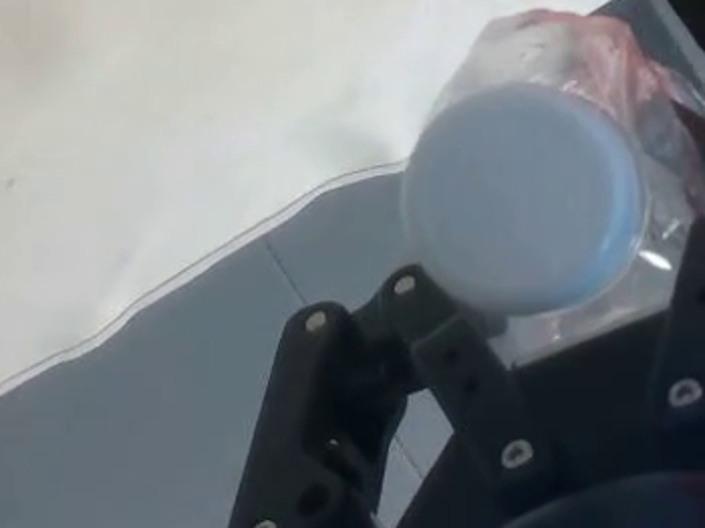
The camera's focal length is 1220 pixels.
the spot at 39,198 depth from viewpoint - 17.3 inches.
the spot at 127,480 observed depth - 46.7 inches.
the spot at 137,379 depth (from camera) - 47.2 inches.
the spot at 3,522 distance from viewpoint - 46.4 inches.
est. distance the spot at 23,438 to the spot at 127,480 - 4.2 inches.
line length the spot at 39,198 to the spot at 3,522 - 32.2 inches.
